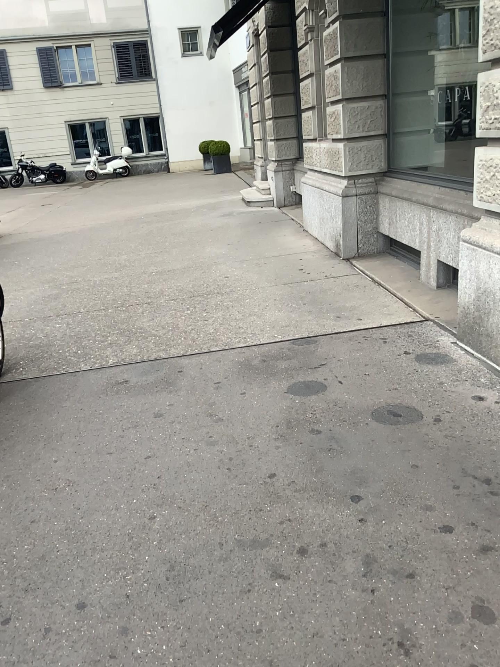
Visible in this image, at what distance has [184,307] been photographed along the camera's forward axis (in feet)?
13.8

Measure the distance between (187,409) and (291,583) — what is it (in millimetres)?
1222

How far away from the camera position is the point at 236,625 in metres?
1.31

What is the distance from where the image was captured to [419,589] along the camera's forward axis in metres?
1.36

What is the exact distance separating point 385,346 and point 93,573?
2001 millimetres

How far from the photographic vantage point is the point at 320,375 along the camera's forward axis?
2746 millimetres

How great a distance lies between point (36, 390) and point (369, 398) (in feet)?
5.82

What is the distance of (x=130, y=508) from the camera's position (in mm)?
1812

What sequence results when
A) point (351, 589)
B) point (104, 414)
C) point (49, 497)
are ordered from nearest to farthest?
point (351, 589) < point (49, 497) < point (104, 414)

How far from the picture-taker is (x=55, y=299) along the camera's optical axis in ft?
16.0

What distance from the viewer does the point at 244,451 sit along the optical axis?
210cm

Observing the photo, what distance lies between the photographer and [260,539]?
1591 mm

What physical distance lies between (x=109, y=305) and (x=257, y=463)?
9.35ft

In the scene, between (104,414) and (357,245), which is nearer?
(104,414)

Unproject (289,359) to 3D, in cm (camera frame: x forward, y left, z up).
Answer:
(301, -22, -18)

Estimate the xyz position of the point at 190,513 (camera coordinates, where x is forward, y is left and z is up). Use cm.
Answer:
(175, 19, -59)

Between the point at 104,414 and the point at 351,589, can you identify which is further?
the point at 104,414

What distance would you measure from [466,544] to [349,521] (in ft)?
1.06

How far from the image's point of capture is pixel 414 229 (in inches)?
170

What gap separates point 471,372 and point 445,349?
334 millimetres

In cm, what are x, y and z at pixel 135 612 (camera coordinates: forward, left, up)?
(138, 28, -71)

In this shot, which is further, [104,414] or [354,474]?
[104,414]

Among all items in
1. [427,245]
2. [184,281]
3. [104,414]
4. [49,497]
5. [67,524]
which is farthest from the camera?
[184,281]
